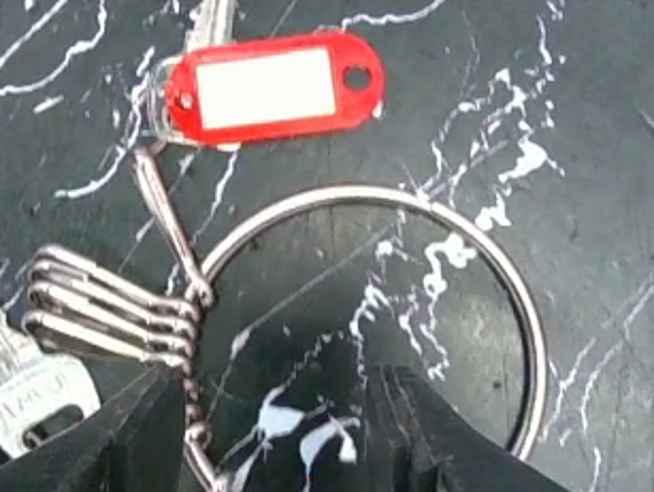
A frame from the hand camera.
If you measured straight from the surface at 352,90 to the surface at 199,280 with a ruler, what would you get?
5.4cm.

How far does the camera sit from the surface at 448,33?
19.1cm.

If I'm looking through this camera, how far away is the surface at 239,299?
18.9cm.

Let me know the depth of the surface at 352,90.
18.9cm.

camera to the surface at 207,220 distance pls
19.0cm.

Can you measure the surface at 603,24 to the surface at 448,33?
3.5cm.

